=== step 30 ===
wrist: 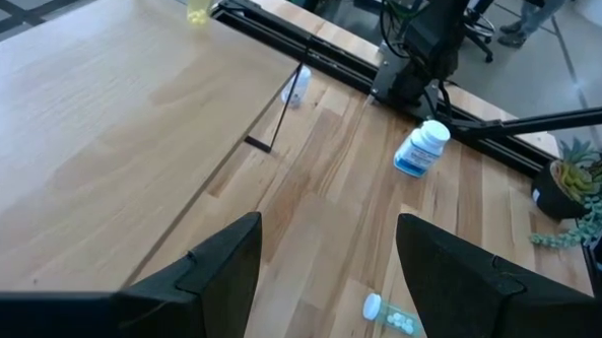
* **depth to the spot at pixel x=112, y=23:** 0.305 m.
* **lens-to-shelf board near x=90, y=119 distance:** 0.237 m.
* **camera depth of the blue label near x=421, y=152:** 0.476 m.
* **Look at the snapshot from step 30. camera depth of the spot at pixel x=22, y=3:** 1.695 m.
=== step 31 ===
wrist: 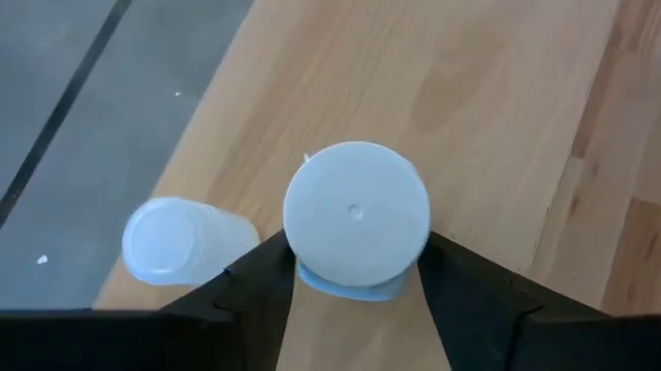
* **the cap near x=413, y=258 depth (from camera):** 0.083 m.
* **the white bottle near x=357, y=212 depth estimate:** 0.086 m.
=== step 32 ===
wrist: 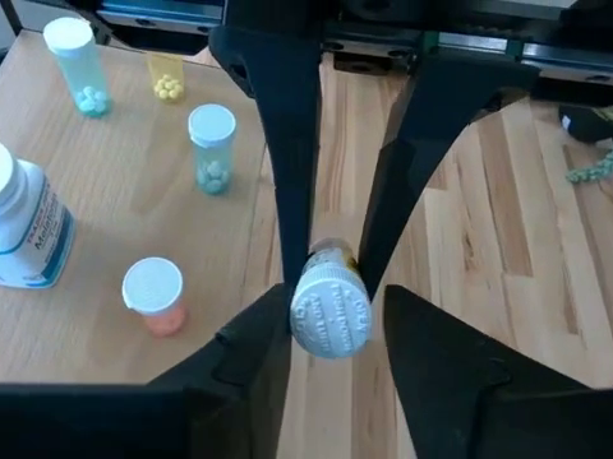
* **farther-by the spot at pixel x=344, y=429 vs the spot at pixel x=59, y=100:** 0.078 m.
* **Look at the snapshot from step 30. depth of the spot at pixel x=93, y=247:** 0.187 m.
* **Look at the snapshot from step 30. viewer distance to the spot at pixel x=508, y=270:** 0.066 m.
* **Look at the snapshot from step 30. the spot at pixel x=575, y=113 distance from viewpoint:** 0.503 m.
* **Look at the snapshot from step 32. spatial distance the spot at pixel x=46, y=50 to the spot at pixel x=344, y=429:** 0.397 m.
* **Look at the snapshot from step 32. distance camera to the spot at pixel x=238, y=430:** 0.051 m.
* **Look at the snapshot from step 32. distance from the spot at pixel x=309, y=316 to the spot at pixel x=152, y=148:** 0.241 m.
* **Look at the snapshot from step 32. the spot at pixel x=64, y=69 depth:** 0.261 m.
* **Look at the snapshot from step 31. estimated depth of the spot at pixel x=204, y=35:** 1.334 m.
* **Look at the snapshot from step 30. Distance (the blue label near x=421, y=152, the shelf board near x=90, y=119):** 0.406 m.
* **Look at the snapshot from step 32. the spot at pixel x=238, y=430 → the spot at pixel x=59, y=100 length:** 0.318 m.
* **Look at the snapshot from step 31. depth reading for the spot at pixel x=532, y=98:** 0.171 m.
